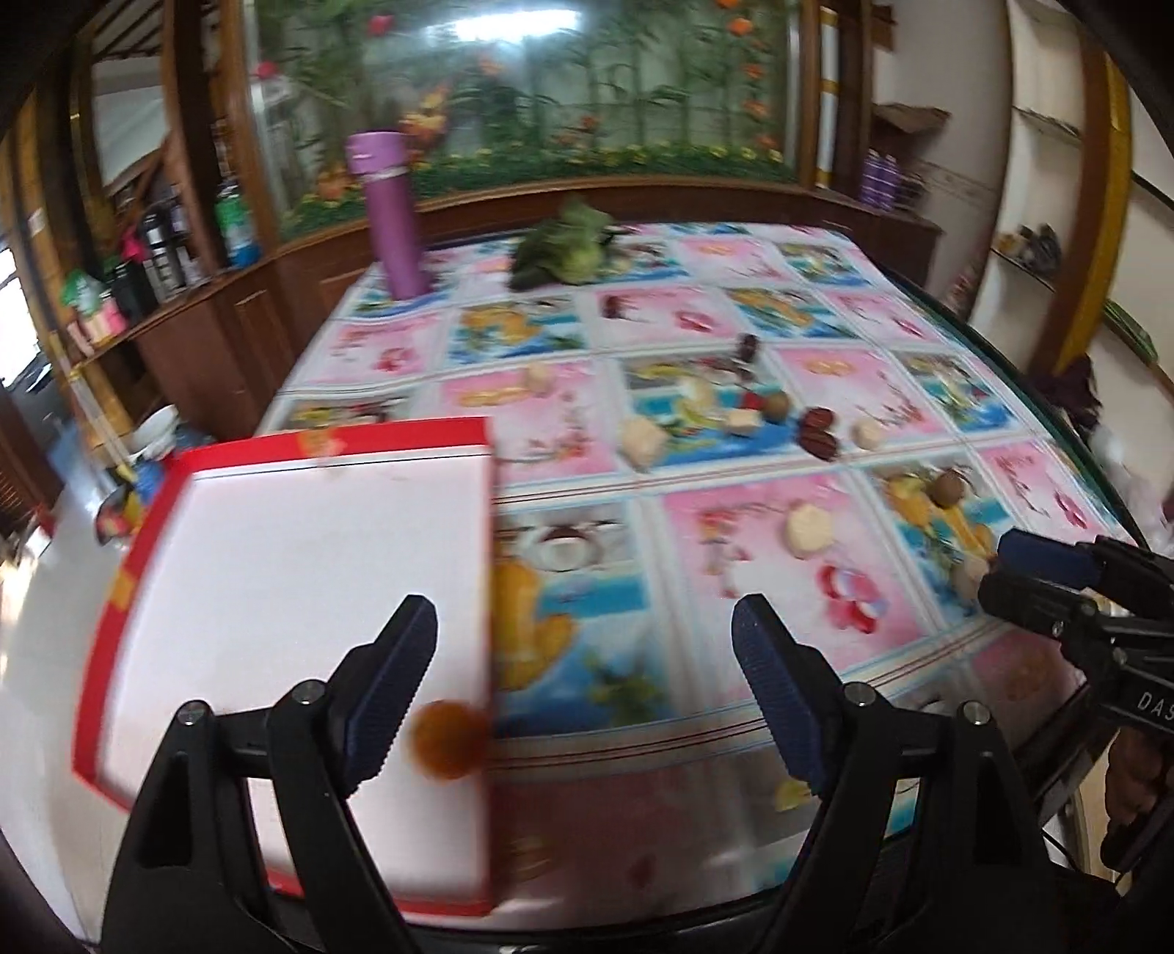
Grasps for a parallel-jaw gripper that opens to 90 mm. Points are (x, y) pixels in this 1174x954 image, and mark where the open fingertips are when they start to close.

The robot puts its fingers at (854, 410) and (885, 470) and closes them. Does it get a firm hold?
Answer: Yes

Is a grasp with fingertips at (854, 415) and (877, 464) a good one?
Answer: Yes

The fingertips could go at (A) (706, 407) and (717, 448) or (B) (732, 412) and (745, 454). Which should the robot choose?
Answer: B

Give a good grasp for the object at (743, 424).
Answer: [[703, 423], [774, 432]]

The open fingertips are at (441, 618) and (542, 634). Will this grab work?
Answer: Yes

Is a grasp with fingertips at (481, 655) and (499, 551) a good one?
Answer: No

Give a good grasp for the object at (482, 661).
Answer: [[465, 578], [517, 578]]

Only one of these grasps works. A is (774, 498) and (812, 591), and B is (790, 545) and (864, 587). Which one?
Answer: A

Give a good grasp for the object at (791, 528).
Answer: [[768, 518], [840, 559]]

